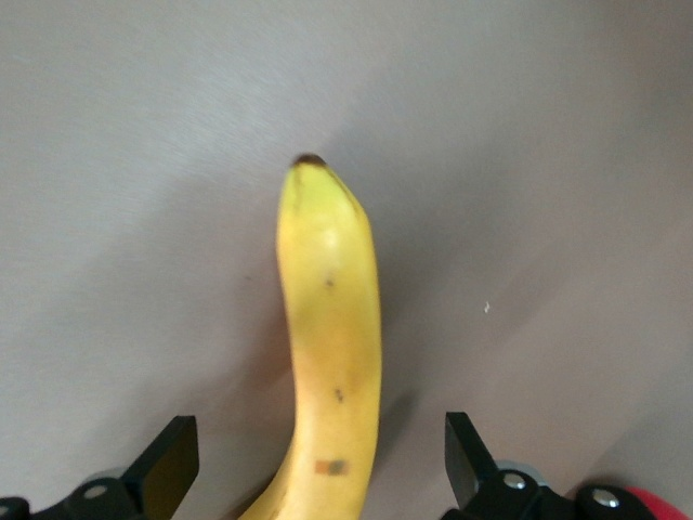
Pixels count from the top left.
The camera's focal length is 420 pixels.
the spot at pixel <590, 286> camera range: 0.197 m
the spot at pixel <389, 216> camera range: 0.173 m
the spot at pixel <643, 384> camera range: 0.214 m
